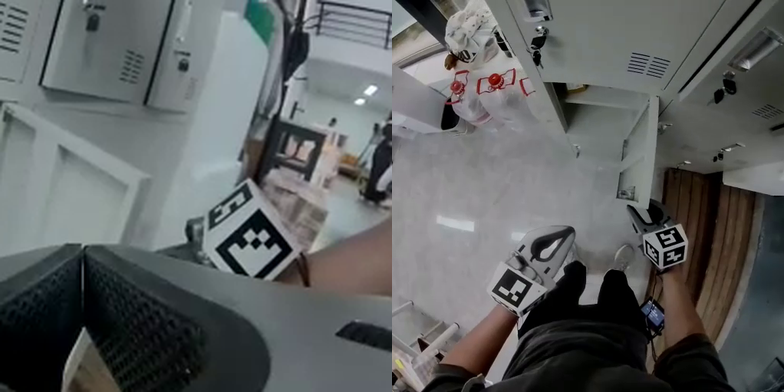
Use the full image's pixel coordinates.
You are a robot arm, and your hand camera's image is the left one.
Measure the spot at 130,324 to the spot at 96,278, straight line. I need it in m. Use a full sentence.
A straight line from the spot at 130,324 to the spot at 96,278 would be 0.021 m long.
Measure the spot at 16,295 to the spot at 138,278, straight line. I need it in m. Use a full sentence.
A straight line from the spot at 16,295 to the spot at 138,278 would be 0.037 m long.
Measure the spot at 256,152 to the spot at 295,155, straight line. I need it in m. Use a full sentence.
A straight line from the spot at 256,152 to the spot at 295,155 would be 0.921 m long.
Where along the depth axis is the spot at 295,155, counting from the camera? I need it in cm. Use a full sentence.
The range from the camera to the spot at 295,155 is 270.4 cm.
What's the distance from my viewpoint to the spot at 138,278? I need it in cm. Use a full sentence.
The range from the camera to the spot at 138,278 is 9.4 cm.
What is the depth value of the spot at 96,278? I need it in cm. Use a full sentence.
Relative to the camera, the spot at 96,278 sits at a depth of 10.4 cm.
